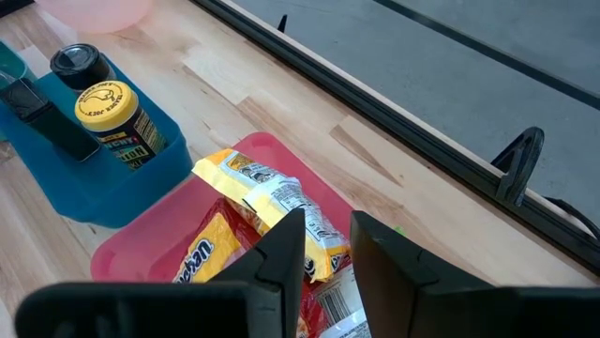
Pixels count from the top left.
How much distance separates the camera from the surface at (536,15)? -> 179.7 centimetres
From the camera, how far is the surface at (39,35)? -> 47.8 centimetres
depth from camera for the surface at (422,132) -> 34.9 centimetres
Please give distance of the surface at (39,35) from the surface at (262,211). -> 53.5 centimetres
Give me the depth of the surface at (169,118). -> 30.2 centimetres
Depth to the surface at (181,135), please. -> 29.8 centimetres
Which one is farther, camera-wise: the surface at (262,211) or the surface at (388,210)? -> the surface at (388,210)
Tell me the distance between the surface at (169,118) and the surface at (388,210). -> 24.3 centimetres
